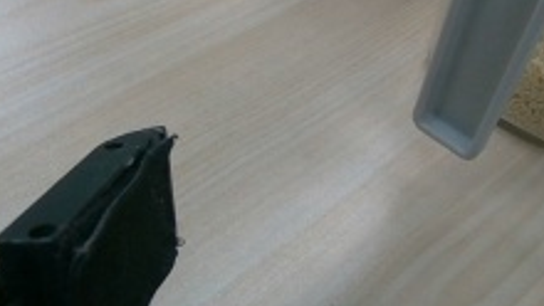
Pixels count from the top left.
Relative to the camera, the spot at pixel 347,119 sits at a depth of 18.5 centimetres.
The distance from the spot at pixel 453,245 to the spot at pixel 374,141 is 4.3 centimetres.
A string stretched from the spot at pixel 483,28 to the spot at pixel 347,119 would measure 6.9 centimetres.
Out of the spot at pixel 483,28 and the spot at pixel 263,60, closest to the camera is the spot at pixel 483,28.
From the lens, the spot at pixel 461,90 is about 13.8 centimetres away.
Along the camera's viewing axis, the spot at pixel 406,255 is 15.5 centimetres out.
